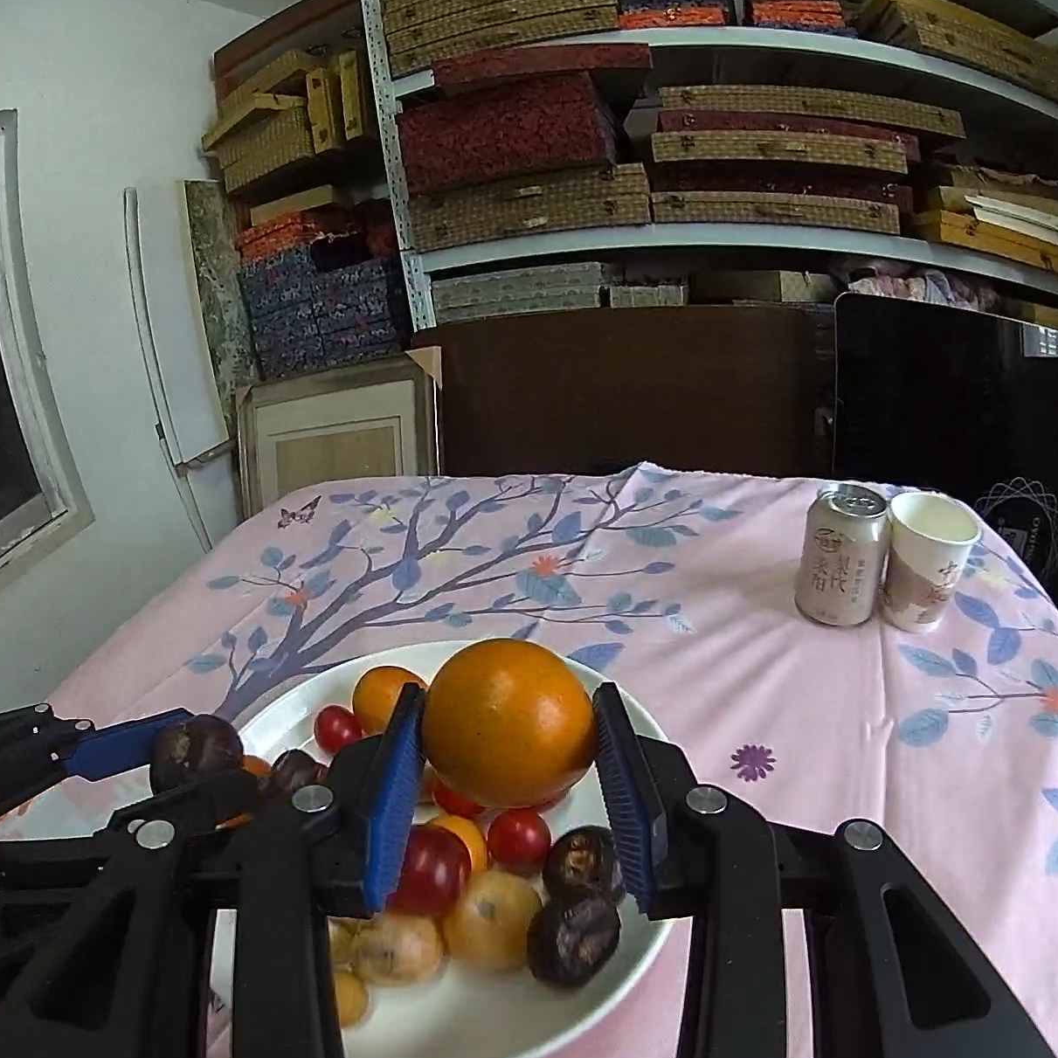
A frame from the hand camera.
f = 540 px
1. Would the lens need a longer focus distance for the paper cup than for the orange fruit at (506, 725)?
Yes.
2. Once the image is turned upside down by a half-turn rotation, is the orange fruit at (506, 725) on the left or right of the paper cup?
Right.
3. If the column index for the paper cup were accidentally copied from the orange fruit at (506, 725), would it be too large or too small, with columns numbered left to right?
Too small.
